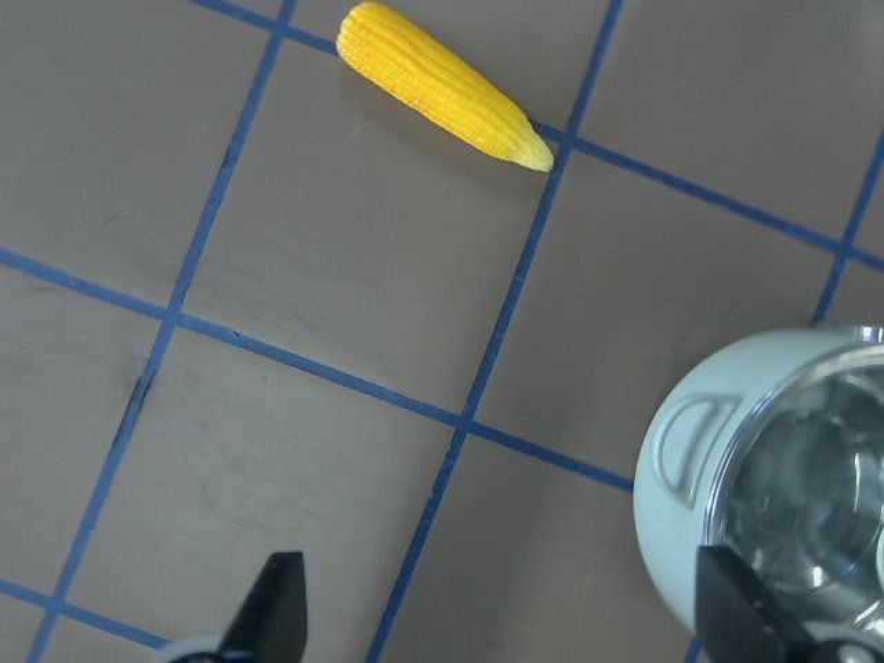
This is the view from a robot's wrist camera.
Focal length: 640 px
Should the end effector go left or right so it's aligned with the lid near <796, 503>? right
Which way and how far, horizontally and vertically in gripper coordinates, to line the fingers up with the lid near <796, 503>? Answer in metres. right 0.253m / down 0.105m
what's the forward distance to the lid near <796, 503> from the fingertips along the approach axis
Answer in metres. 0.314m
